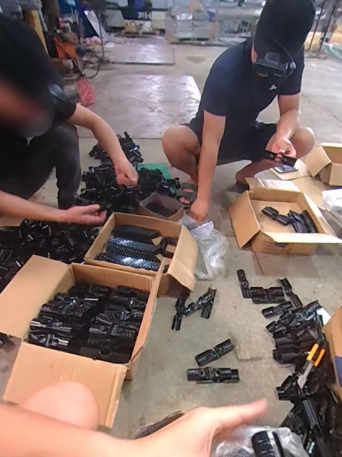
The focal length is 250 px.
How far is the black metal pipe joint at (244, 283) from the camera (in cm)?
100.3
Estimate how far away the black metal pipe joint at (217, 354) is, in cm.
79.4
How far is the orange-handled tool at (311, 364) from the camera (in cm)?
74.6
